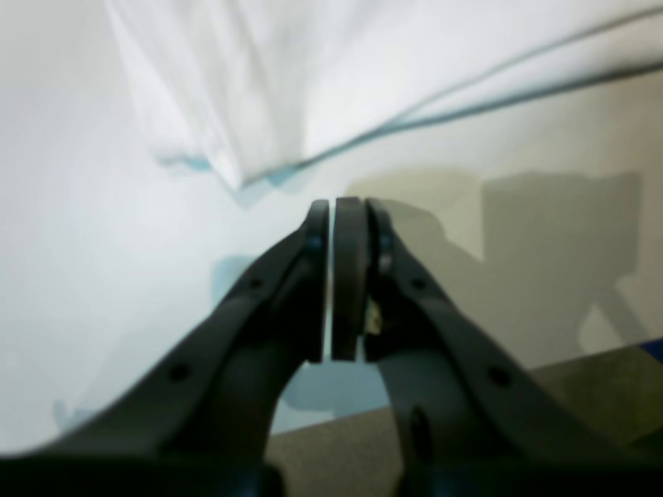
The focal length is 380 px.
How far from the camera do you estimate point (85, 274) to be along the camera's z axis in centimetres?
14.4

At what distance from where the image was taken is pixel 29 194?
13.7 cm

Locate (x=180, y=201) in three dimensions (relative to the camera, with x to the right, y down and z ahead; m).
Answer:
(-0.052, -0.016, 0.133)

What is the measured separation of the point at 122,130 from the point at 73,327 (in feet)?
0.259

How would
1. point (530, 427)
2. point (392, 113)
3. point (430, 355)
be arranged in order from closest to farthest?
point (530, 427) < point (430, 355) < point (392, 113)

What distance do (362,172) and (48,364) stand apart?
14.7cm

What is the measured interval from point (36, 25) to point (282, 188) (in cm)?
9.1

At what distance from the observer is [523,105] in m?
0.115

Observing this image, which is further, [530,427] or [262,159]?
[262,159]

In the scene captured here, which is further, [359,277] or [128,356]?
[128,356]

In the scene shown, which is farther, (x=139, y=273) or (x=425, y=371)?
(x=139, y=273)

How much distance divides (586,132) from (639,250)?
0.147 ft

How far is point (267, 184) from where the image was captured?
12.9 centimetres

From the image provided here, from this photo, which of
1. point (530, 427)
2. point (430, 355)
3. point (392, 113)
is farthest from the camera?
point (392, 113)

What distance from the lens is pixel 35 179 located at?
135mm

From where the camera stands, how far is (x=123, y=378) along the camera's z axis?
15.2cm

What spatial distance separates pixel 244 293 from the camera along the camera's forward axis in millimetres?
84

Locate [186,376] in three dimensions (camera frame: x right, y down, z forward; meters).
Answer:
(-0.024, 0.021, 0.063)

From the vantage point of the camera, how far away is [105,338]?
14.9 cm

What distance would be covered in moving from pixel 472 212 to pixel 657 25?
0.074 metres

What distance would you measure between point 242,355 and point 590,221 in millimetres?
118

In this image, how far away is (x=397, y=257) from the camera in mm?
96

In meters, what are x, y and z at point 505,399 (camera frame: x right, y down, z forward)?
(0.027, 0.024, 0.057)
